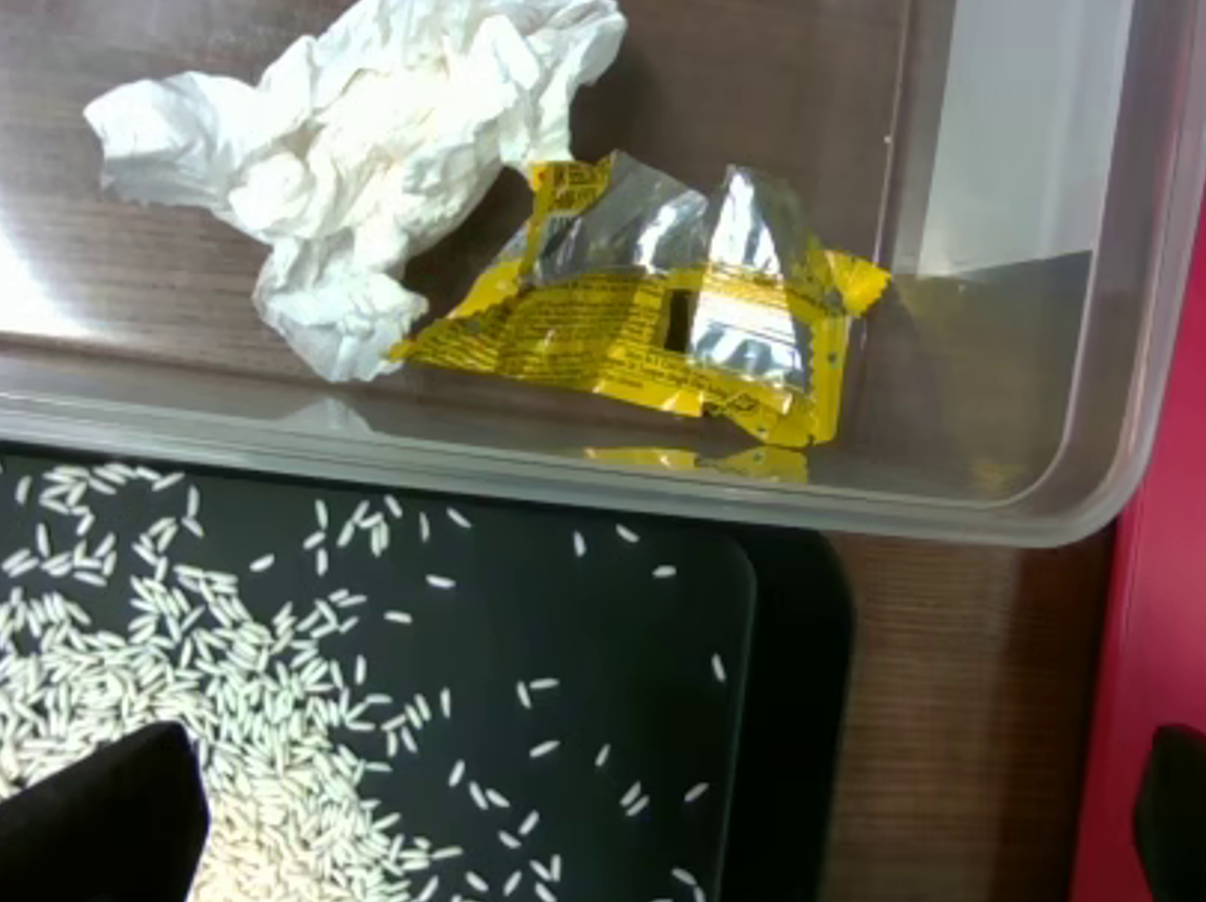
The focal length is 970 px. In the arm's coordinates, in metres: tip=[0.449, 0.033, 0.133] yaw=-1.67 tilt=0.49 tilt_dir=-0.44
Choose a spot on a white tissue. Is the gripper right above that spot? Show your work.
White tissue: at (340, 159)
Where the gripper would land: (570, 576)
Error right in the image ≈ -0.049 m
Error up in the image ≈ 0.088 m
Image right, in the arm's axes = (cos(yaw), sin(yaw)) = (cos(-1.67), sin(-1.67)) = (-0.099, -0.995)
Image up, in the arm's axes = (-sin(yaw), cos(yaw)) = (0.995, -0.099)
Move = error right · image right + error up · image up = -0.049 · (-0.099, -0.995) + 0.088 · (0.995, -0.099) = (0.092, 0.040) m
Goal = tip + move = (0.449, 0.033) + (0.092, 0.040) = (0.541, 0.073) m
Length of the move = √(0.092² + 0.040²) = 0.100 m
Lined up (within 0.02 m)? 0.100 ≥ 0.02, so no
